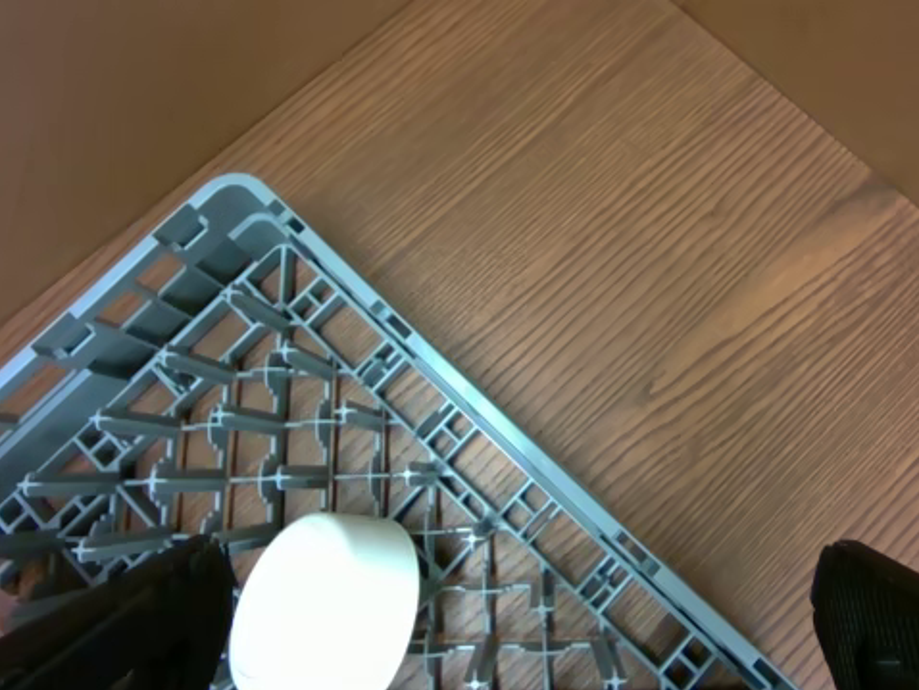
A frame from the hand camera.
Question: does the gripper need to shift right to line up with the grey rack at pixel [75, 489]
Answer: nope

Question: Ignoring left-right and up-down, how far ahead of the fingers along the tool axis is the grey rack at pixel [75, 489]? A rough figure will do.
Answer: 0.25m

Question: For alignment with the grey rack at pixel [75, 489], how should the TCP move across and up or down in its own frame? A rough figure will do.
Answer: left: 0.29m; down: 0.18m

